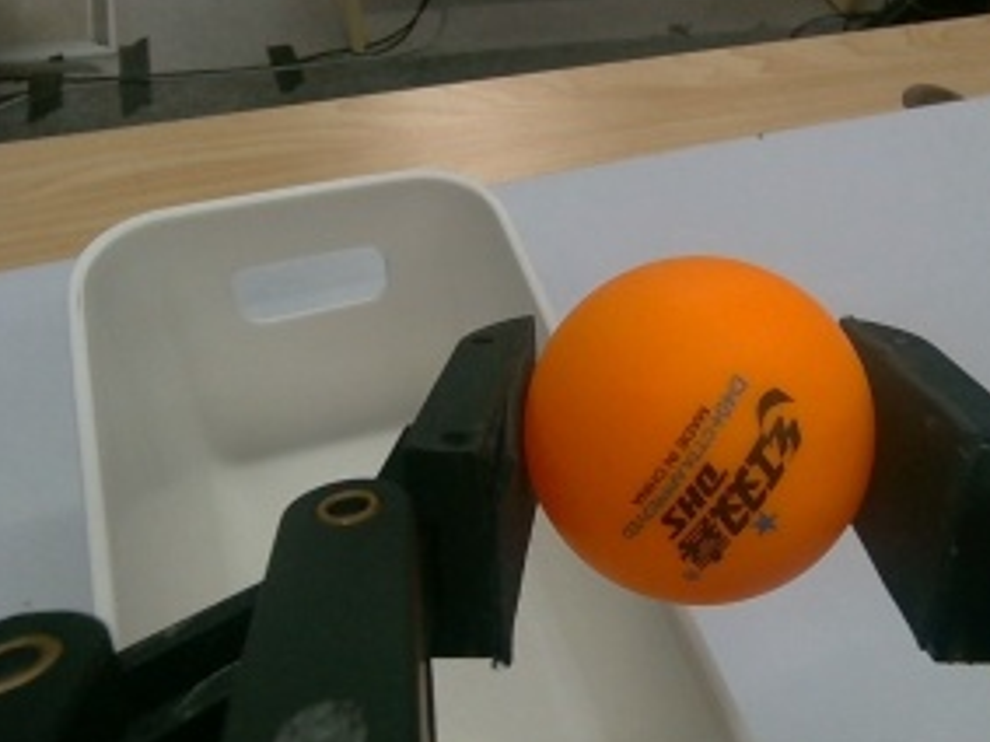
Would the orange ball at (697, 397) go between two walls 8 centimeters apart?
yep
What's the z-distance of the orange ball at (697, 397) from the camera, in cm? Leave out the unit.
8.1
